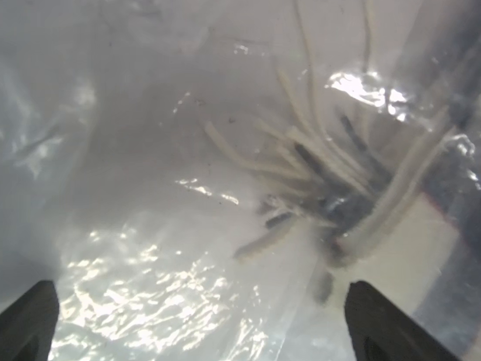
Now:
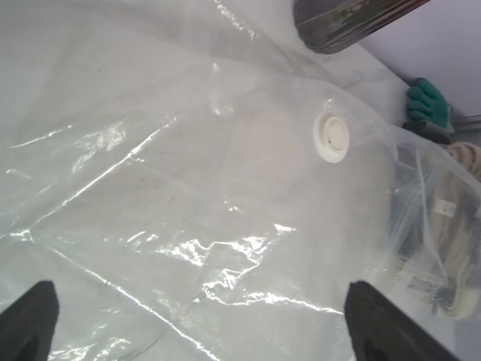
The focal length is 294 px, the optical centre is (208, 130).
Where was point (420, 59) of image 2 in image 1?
out of view
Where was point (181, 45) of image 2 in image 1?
out of view
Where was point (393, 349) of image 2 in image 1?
on the gripper
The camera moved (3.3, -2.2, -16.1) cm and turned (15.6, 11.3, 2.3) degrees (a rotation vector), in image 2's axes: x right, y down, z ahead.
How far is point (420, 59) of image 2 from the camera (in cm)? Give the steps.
In image 1: out of view, so can't triangulate
Estimated depth ≈ 53.3 cm
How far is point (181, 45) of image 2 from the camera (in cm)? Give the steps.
In image 1: out of view, so can't triangulate
Estimated depth ≈ 31.1 cm
